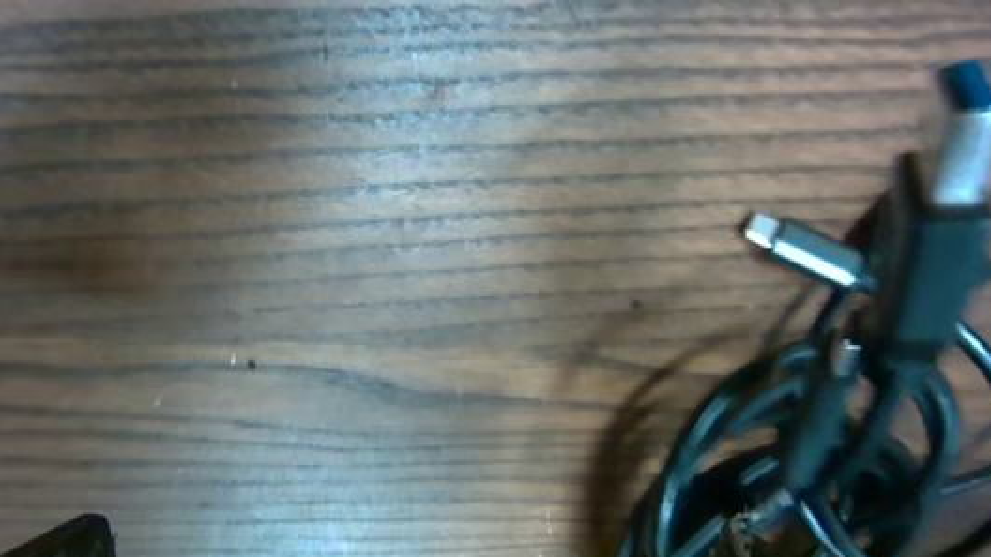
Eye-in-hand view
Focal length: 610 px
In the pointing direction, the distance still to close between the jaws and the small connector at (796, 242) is 87 mm.
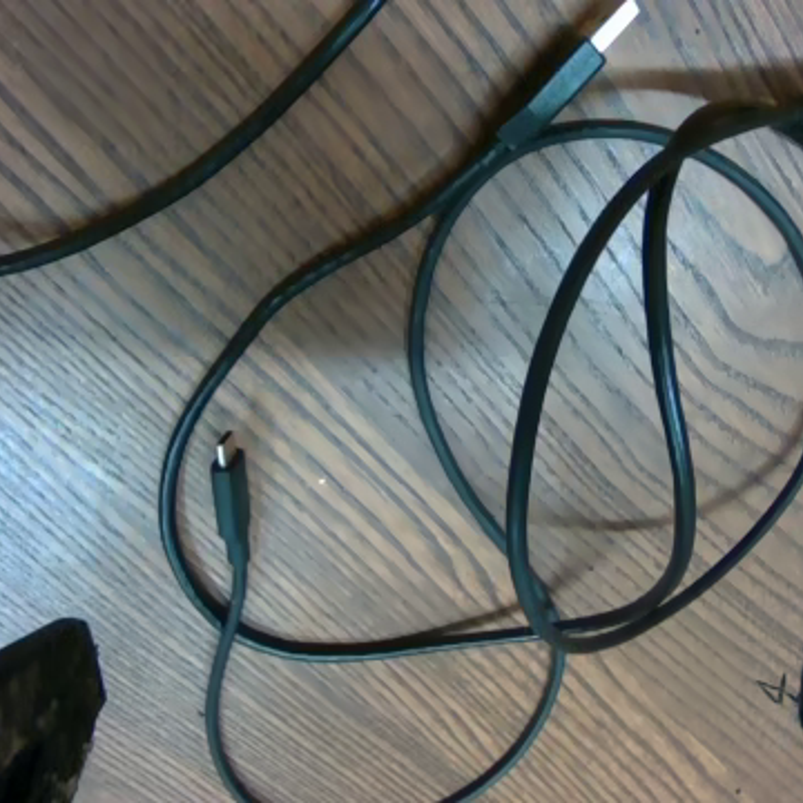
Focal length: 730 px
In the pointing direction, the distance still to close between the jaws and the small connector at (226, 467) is 101 mm.
